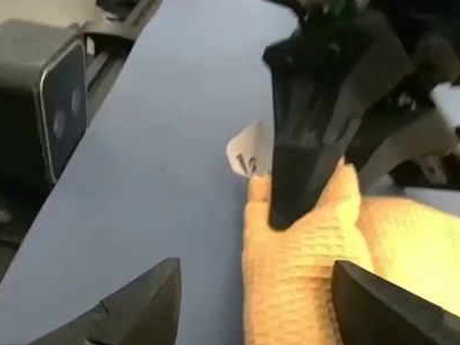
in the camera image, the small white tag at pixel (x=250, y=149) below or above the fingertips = above
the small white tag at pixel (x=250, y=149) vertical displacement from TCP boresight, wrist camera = 2.0 centimeters up
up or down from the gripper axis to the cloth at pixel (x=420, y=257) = down
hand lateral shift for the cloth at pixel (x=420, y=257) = 7.8 centimeters to the right
